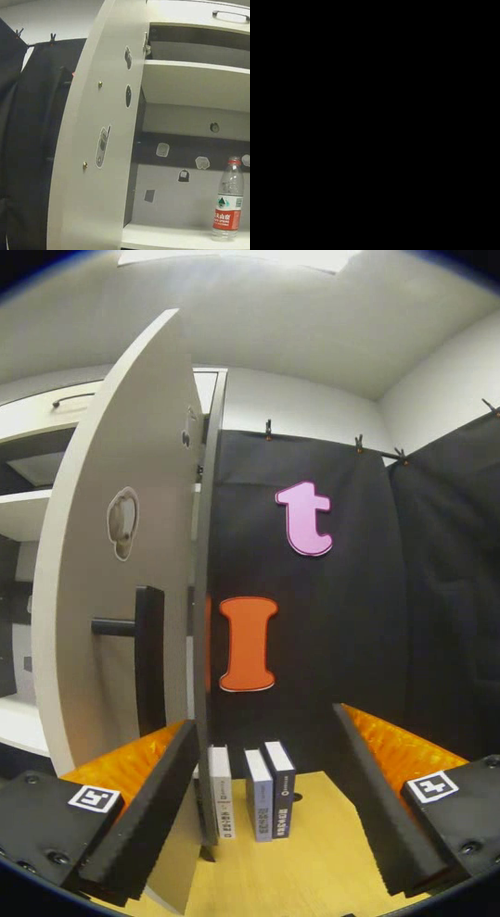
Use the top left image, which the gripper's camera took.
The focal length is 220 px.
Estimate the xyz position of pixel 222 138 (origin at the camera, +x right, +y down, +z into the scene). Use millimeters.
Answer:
(317, 45, 651)

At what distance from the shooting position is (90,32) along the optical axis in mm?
221

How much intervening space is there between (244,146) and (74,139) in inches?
24.67

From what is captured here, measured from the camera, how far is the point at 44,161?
3.091 ft

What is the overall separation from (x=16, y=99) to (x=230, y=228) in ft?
3.577

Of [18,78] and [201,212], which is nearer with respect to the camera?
[201,212]

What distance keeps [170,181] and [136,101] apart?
0.351 m

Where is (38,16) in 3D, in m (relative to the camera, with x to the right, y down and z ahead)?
(-0.844, -1.210, 1.710)

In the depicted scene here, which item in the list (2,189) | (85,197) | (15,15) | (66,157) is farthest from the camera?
(15,15)

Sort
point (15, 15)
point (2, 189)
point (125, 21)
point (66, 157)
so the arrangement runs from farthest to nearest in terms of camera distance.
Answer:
point (15, 15) → point (2, 189) → point (125, 21) → point (66, 157)

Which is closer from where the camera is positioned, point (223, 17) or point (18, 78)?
point (223, 17)

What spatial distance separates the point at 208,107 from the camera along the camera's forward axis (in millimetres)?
692

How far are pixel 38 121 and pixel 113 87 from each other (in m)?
0.822

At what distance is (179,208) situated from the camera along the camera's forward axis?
607 millimetres

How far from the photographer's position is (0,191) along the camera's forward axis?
31.49 inches

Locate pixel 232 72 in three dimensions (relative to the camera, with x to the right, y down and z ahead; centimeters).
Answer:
(25.1, -15.1, 45.9)

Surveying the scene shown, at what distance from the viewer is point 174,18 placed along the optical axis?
0.517m

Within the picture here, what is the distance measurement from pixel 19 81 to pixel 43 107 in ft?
0.838

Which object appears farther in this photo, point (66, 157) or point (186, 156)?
point (186, 156)

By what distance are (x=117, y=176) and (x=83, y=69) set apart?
0.630ft

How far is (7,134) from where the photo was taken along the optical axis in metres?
0.917

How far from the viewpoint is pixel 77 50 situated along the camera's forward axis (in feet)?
3.570

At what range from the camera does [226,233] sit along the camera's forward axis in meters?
0.381
